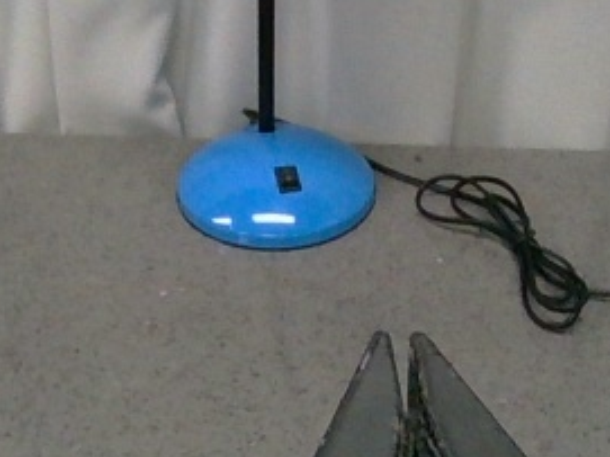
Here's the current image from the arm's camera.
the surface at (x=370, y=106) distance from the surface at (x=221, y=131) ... 12 cm
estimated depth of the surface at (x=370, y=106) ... 69 cm
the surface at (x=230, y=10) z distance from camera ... 65 cm
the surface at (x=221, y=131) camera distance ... 71 cm
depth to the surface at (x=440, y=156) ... 69 cm
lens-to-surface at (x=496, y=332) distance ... 53 cm
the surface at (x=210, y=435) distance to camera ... 46 cm
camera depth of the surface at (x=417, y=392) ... 9 cm
